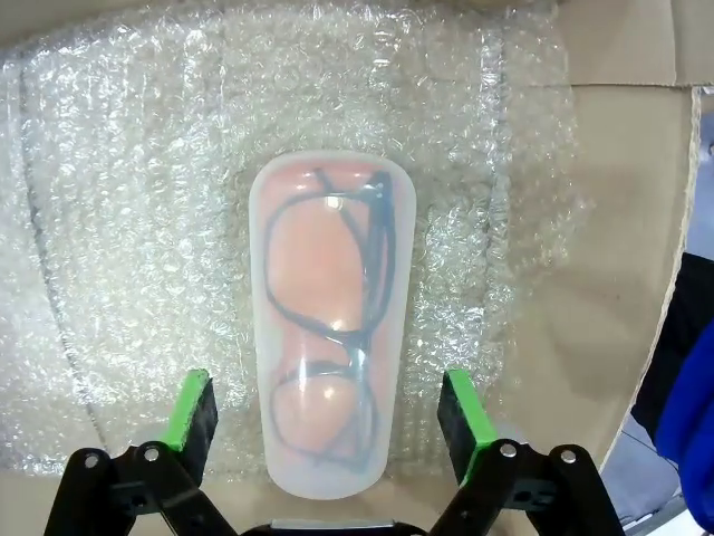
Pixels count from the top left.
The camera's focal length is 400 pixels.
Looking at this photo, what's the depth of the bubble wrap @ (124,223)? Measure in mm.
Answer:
146 millimetres.
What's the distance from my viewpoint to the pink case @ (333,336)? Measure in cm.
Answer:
15.6 centimetres.
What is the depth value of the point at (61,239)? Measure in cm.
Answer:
14.3 centimetres.
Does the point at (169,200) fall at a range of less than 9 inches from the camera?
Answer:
Yes.
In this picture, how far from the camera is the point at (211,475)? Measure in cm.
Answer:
19.5 centimetres.
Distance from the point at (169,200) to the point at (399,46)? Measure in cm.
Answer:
10.9 centimetres.
